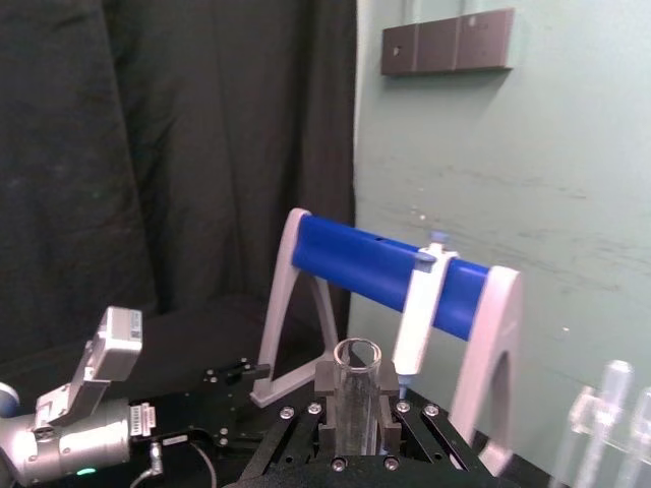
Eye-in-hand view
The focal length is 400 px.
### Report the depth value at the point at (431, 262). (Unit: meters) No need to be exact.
0.36m.

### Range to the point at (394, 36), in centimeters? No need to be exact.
78cm.

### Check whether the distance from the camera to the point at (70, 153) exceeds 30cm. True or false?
True.

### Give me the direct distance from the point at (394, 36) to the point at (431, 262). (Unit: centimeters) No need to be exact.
60cm.

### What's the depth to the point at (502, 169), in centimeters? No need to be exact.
72cm.

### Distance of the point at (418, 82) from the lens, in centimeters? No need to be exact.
80cm.

